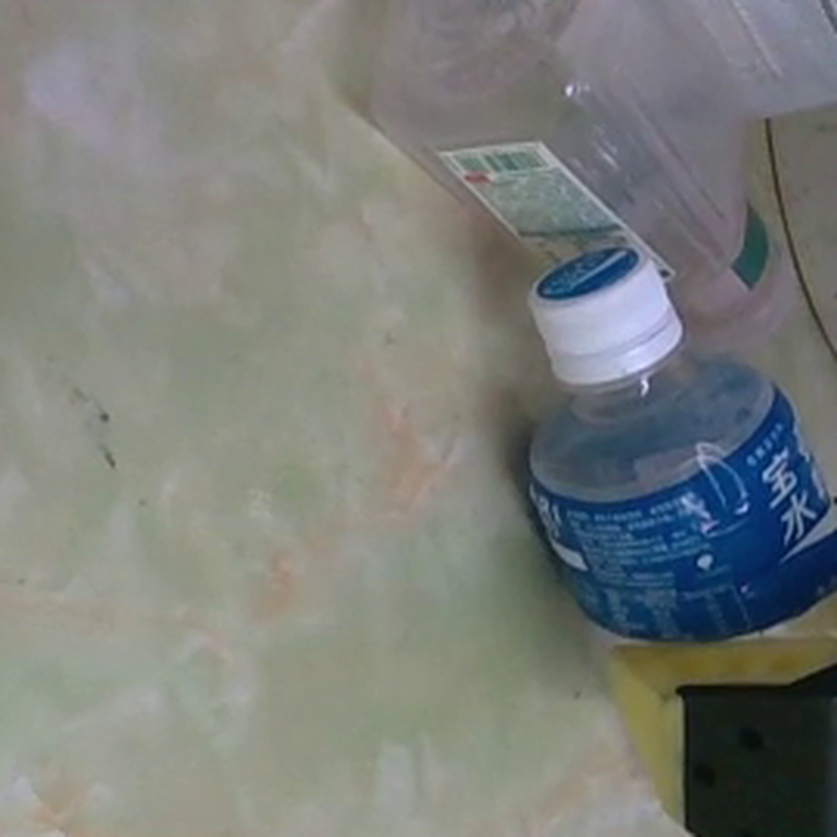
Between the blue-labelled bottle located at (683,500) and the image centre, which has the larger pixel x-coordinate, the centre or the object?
The object
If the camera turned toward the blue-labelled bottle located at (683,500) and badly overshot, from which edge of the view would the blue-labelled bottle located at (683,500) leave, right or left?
Left
